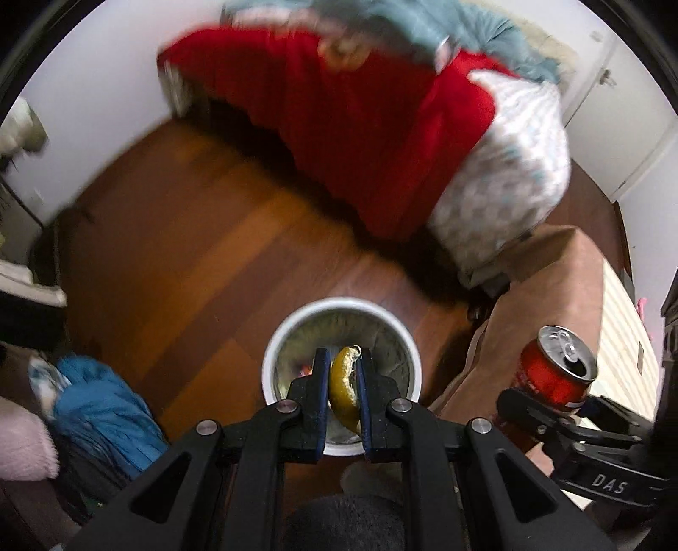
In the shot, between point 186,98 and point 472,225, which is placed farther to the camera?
point 186,98

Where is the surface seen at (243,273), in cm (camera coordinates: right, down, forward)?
(-27.3, -4.2, 69.0)

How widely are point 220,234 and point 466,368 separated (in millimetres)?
756

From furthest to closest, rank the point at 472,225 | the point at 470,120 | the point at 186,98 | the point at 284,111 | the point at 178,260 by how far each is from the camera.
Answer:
the point at 186,98 > the point at 178,260 > the point at 284,111 > the point at 472,225 > the point at 470,120

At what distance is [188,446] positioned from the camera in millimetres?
56

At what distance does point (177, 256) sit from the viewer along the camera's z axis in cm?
68.5

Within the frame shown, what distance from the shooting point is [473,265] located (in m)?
0.55

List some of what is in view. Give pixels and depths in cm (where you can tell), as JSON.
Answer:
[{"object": "white-rimmed bin", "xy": [271, 360], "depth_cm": 36.0}, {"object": "yellow peel", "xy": [342, 390]}, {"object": "wood floor", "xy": [191, 254], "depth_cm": 69.2}]

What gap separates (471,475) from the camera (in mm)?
54

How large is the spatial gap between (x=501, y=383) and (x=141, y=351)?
0.85 metres

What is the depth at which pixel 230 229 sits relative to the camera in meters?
0.74

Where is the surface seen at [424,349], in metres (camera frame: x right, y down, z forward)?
(0.224, 0.164, 0.666)

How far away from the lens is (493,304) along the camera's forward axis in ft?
2.25

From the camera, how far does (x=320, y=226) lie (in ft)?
2.53

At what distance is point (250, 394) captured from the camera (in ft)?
1.88

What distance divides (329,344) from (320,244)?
0.32 meters

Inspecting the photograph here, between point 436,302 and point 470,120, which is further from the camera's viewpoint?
point 436,302

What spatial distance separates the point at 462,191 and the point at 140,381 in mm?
931
